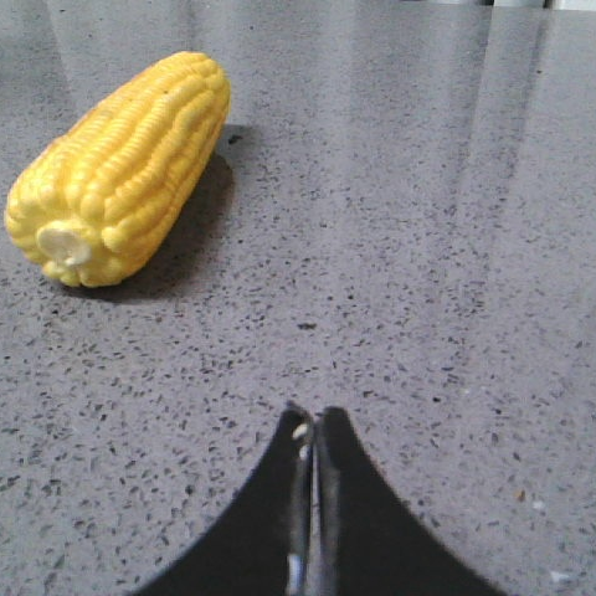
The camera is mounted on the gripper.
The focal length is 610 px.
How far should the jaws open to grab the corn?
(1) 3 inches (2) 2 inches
2
